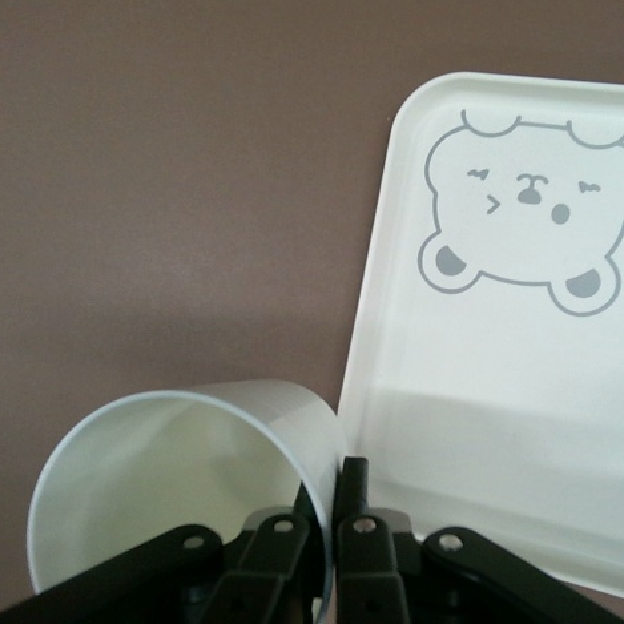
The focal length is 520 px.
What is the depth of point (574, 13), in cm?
24.7
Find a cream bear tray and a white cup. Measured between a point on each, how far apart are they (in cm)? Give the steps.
Cream bear tray: at (567, 390), depth ≈ 23.7 cm
White cup: at (212, 454), depth ≈ 19.0 cm
Gap across the image ≈ 15.0 cm
Depth gap = 23.7 - 19.0 = 4.7 cm
Distance = √(gap across the image² + depth gap²) = √(15.0² + 4.7²) = 15.7 cm
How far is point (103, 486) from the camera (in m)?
0.140
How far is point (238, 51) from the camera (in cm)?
28.7
